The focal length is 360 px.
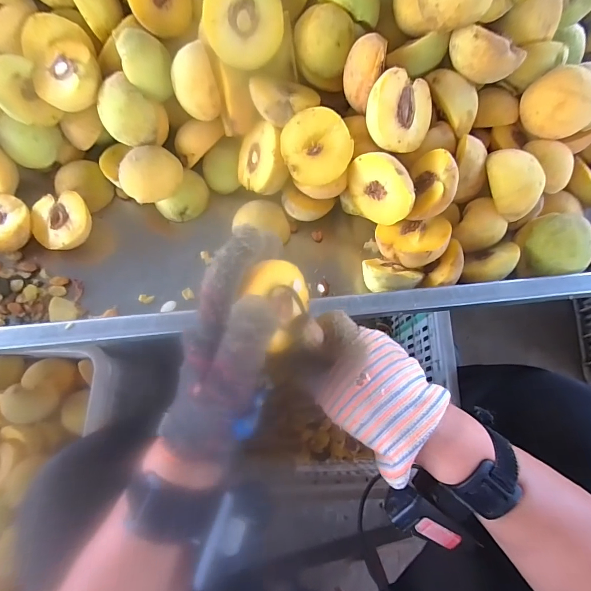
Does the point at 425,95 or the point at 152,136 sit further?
the point at 152,136

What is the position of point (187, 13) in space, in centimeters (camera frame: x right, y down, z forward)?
(-11.3, -29.5, 40.7)

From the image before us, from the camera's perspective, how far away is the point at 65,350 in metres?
0.511

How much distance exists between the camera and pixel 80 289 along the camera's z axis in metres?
0.411

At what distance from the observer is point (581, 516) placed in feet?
0.738

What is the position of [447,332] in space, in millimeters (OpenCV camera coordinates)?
(230, 58, 523)

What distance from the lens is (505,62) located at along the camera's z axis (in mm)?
341

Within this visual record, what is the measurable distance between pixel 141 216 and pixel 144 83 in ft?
0.455

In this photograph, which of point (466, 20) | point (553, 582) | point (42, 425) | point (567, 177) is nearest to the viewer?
point (553, 582)

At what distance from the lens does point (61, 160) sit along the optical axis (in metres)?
0.443

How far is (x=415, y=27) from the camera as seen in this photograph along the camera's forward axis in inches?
14.50

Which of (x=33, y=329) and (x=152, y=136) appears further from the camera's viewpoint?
(x=152, y=136)

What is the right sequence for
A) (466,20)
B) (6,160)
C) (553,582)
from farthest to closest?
(6,160) → (466,20) → (553,582)

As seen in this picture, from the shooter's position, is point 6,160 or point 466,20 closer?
point 466,20

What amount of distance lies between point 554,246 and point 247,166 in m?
0.332

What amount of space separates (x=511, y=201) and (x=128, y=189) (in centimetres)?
39.5

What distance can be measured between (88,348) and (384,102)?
19.19 inches

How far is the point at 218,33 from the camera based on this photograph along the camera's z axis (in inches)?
13.65

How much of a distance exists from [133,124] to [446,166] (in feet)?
1.029

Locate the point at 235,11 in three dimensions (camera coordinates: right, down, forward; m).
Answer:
(-0.052, -0.252, 0.344)

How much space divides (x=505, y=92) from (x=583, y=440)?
37.4 cm

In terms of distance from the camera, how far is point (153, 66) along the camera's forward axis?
380 mm

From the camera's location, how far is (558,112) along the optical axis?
35.4 cm
